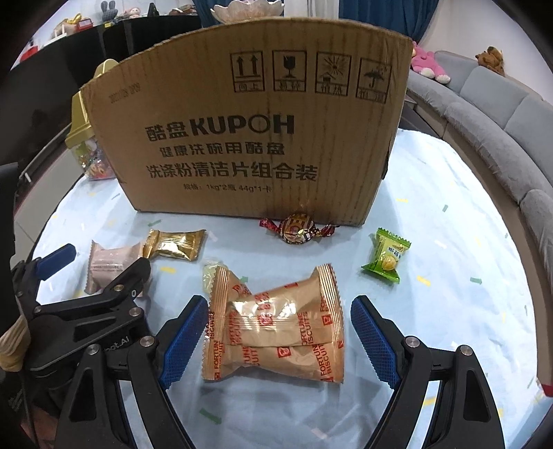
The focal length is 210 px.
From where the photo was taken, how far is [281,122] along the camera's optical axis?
0.108m

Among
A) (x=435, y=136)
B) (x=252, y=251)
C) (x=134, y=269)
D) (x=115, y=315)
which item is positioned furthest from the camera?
(x=435, y=136)

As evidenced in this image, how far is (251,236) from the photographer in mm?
174

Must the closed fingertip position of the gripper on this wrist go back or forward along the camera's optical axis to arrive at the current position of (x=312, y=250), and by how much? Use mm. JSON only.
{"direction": "forward", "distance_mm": 35}

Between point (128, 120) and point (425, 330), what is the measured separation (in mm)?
262

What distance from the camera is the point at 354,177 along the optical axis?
13.2 cm

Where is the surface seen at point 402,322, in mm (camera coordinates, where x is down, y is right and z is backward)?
(60, 87, -124)

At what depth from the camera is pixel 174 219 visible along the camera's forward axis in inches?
7.38

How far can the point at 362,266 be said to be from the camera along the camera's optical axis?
0.486 feet

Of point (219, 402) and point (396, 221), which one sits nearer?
point (219, 402)

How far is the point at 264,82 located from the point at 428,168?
0.261 metres

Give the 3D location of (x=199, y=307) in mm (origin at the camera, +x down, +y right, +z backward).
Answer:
(36, -41, -100)

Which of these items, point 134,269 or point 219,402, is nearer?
point 219,402

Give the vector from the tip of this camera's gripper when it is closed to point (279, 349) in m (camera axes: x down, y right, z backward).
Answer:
(0.022, -0.001, 0.029)

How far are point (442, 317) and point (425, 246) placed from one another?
68 mm

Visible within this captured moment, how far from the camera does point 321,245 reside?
0.166 m

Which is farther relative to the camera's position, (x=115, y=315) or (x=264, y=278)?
(x=264, y=278)

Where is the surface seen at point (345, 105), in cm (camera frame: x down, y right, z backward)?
(-7.0, 3.5, -9.3)

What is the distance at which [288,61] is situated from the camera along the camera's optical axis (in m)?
0.078

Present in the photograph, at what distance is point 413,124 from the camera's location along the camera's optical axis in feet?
1.150

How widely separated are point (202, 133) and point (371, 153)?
0.106 meters

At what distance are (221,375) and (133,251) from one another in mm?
121

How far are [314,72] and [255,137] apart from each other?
0.174ft

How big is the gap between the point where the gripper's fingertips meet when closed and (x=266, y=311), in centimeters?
2.2

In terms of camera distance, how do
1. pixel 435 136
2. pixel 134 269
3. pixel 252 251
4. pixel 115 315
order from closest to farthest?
pixel 115 315, pixel 134 269, pixel 252 251, pixel 435 136

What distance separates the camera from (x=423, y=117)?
1.052 meters

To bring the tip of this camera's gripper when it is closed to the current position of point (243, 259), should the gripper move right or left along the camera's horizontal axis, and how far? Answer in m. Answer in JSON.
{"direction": "left", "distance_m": 0.029}
